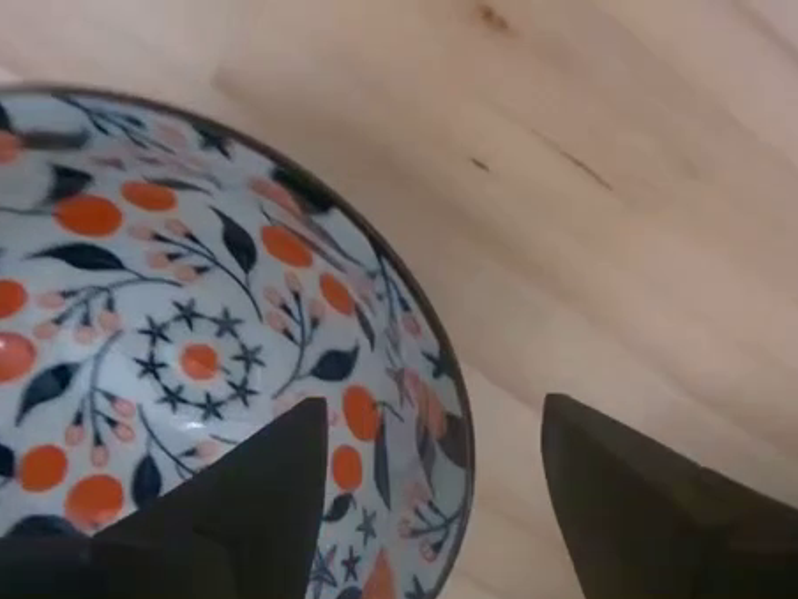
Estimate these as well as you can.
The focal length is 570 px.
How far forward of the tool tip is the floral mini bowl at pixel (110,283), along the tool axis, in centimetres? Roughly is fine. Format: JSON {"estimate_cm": 3}
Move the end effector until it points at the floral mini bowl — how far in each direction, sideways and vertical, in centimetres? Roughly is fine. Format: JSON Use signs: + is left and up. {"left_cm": 7, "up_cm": 2}
